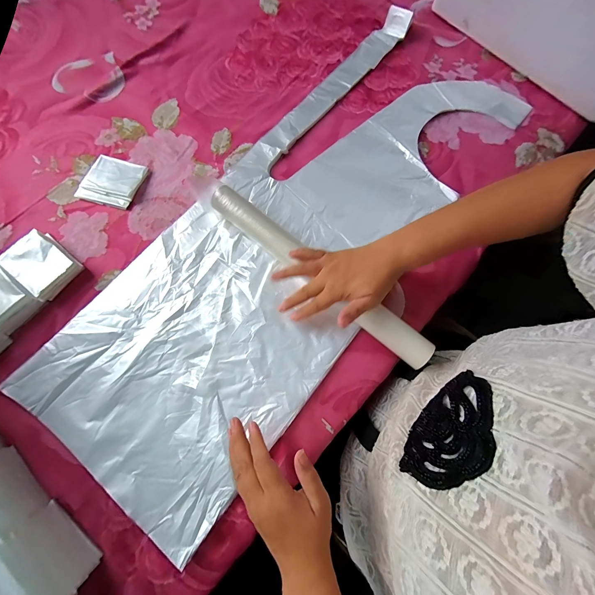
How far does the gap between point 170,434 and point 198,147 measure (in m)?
0.43

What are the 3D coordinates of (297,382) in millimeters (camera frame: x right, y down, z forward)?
(0, 110, 372)

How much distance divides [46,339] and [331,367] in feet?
1.26

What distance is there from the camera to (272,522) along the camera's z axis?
0.856 ft

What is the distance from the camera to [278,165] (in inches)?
17.88

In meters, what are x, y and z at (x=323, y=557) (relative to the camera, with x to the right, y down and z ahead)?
(0.024, 0.238, 0.264)

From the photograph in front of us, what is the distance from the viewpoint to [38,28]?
50.5cm

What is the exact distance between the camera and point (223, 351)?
0.38 m

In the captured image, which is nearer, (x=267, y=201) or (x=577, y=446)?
(x=577, y=446)

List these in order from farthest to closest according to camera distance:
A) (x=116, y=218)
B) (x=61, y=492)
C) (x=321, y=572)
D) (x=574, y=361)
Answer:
1. (x=116, y=218)
2. (x=61, y=492)
3. (x=321, y=572)
4. (x=574, y=361)

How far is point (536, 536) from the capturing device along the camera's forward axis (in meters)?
0.16

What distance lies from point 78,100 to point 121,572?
2.244 ft

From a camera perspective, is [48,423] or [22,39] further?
[22,39]

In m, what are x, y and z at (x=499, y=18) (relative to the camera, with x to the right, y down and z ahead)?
(0.340, -0.471, 0.464)

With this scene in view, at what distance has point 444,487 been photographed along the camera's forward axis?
0.695ft

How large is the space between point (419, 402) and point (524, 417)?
0.448 feet

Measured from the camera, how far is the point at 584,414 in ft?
0.58

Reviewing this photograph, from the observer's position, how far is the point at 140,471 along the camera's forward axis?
1.121 feet

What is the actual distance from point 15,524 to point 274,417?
0.28 m

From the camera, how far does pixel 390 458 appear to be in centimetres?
27.8

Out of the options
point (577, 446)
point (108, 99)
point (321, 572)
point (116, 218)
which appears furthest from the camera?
point (108, 99)

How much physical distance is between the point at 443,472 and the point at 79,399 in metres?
0.41
